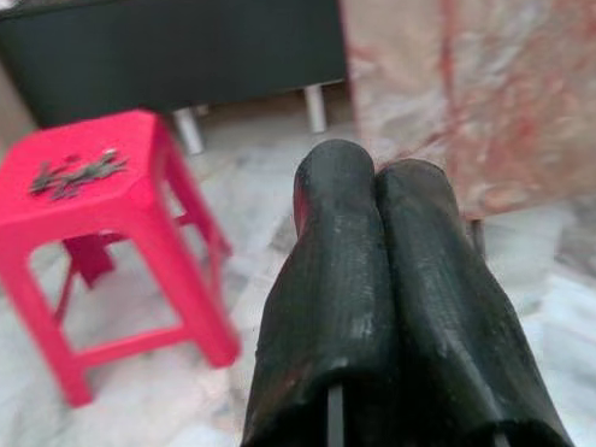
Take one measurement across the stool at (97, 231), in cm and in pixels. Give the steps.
True span: about 44.6 cm
Edges: (43, 130), (159, 346)
Apparent span = sqrt((159 - 43)^2 + (346 - 130)^2) = 245 px
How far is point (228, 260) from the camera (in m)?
1.148
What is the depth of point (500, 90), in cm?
72.2
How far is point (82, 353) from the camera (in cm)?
84.2
